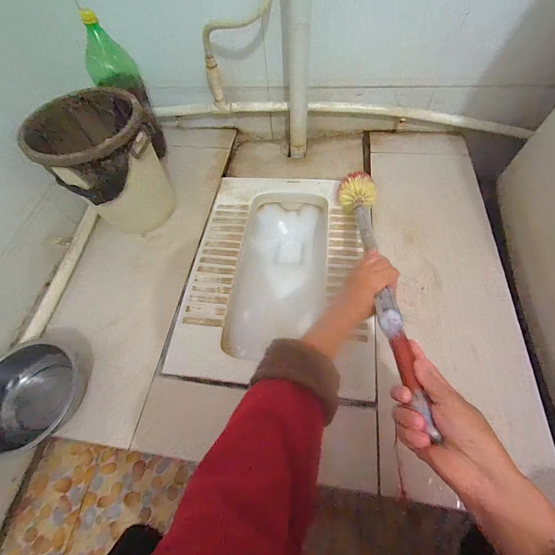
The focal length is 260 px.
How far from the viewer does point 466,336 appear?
0.508 m

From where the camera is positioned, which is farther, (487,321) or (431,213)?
(431,213)

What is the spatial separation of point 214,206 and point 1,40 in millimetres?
500

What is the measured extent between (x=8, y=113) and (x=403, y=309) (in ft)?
2.960

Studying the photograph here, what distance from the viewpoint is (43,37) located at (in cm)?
59.2

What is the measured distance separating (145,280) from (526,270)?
818 mm

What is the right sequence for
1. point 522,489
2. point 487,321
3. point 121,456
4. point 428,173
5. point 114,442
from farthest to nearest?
1. point 428,173
2. point 121,456
3. point 487,321
4. point 114,442
5. point 522,489

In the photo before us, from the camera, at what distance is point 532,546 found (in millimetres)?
196

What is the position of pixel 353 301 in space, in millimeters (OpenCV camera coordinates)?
(131, 41, 457)

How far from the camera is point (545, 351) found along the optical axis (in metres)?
0.482

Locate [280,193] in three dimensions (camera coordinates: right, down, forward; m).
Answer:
(0.009, -0.239, 0.757)

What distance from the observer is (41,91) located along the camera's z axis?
23.74 inches

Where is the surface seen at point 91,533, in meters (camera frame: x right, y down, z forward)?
(-0.402, 0.551, 0.566)

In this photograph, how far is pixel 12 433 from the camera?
0.474m

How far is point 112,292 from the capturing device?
604mm

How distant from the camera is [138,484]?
600 mm

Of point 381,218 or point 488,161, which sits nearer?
point 381,218

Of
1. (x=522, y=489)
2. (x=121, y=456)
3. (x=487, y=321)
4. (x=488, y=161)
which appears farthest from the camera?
(x=488, y=161)

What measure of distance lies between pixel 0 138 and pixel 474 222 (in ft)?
3.360

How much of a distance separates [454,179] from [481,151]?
297 mm

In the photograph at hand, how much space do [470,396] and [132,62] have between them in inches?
40.37

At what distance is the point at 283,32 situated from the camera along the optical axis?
624 mm

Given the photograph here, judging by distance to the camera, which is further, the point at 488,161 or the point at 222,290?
the point at 488,161
